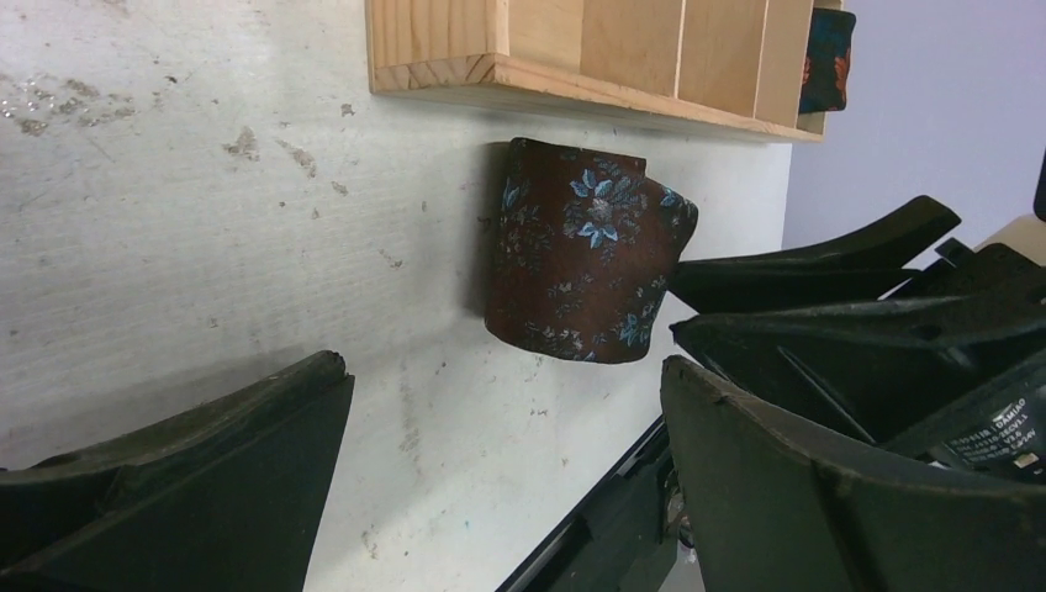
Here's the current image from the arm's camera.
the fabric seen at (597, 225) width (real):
6.6 cm
